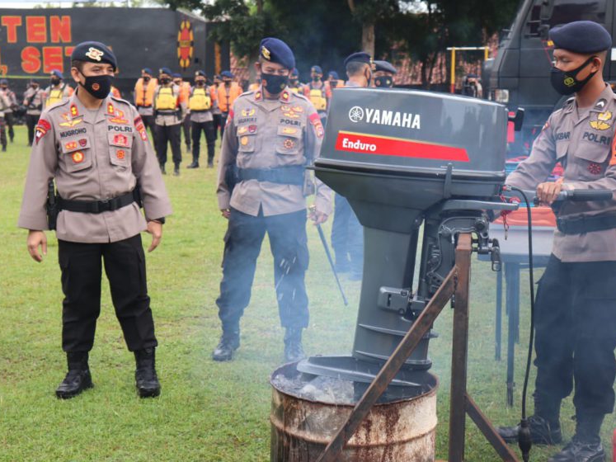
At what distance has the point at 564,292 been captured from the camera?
12.4 feet

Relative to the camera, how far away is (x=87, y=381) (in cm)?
466

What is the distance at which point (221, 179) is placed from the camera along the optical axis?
5.15 meters

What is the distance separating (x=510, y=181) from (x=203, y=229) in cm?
655

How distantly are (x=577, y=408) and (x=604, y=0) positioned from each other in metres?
8.16

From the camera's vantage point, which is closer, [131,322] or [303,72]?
[131,322]

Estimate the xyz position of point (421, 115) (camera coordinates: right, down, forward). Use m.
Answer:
(0.39, -0.39, 2.85)

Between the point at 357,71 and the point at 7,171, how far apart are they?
11.2 m

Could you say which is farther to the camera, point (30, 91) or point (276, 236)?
point (30, 91)

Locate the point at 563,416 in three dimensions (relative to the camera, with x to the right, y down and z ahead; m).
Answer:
(1.33, 0.96, 4.37)

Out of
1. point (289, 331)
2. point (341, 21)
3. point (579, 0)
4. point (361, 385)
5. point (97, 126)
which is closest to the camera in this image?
point (361, 385)

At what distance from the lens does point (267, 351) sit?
5.37m

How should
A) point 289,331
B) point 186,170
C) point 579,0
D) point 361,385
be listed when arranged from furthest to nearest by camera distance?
point 186,170
point 579,0
point 289,331
point 361,385

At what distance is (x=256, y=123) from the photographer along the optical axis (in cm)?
493

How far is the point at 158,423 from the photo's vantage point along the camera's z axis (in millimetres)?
4196

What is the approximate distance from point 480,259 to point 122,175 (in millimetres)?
1959

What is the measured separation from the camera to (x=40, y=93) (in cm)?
2195

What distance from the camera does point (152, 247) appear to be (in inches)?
181

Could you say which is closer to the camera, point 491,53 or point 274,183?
point 274,183

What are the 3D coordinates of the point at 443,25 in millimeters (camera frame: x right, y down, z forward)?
(5186, -7890, 32273)

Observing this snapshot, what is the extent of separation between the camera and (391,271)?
288cm

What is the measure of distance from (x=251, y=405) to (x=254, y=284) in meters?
2.86

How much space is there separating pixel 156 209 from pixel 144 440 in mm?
1239
